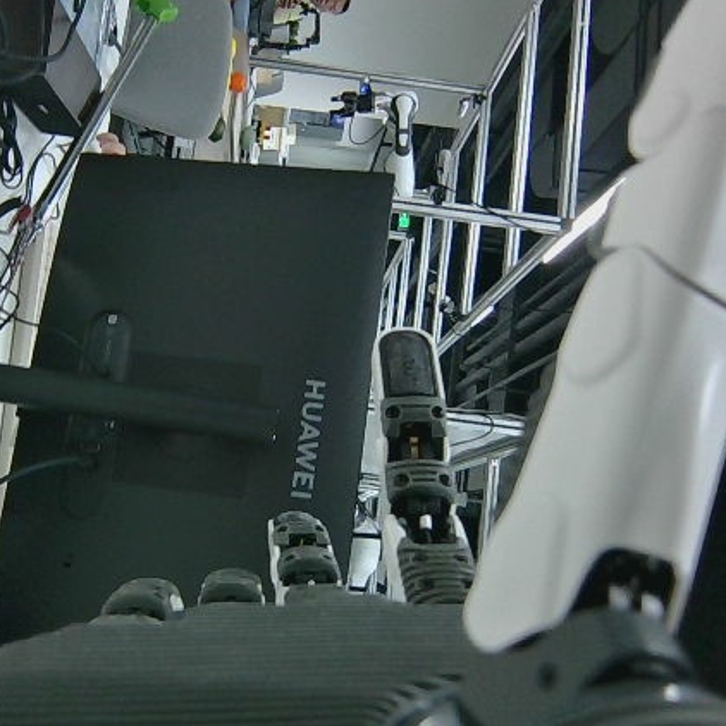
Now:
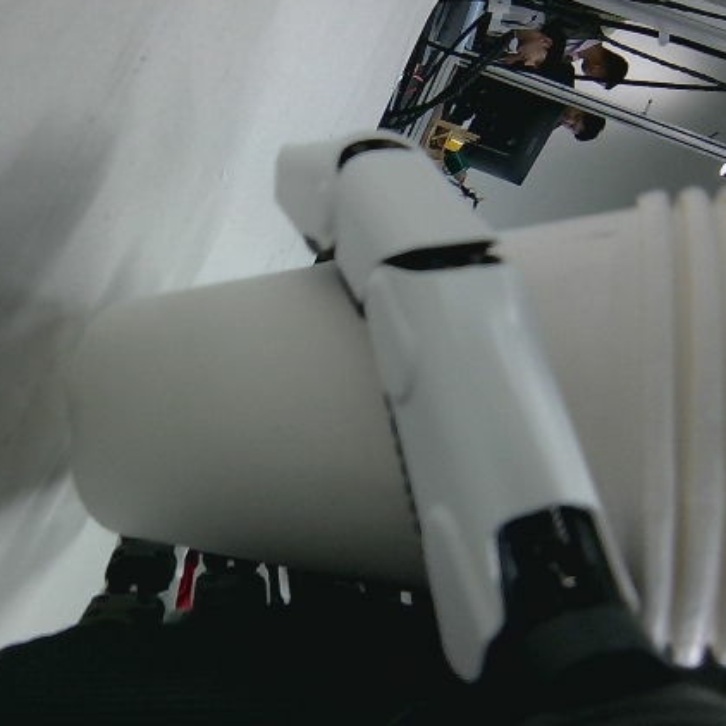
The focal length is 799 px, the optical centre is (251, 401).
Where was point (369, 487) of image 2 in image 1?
out of view
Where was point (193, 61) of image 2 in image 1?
out of view
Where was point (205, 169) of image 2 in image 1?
out of view
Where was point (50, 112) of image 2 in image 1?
out of view
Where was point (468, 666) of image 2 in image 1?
on the gripper
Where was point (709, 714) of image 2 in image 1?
on the gripper
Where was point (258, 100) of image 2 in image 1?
out of view
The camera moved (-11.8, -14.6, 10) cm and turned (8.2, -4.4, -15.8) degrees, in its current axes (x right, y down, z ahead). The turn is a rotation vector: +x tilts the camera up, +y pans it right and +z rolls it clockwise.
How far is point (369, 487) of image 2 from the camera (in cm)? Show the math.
In image 1: out of view, so can't triangulate
Depth ≈ 12.2 cm
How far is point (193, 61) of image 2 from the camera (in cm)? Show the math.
In image 1: out of view, so can't triangulate
Depth ≈ 19.7 cm
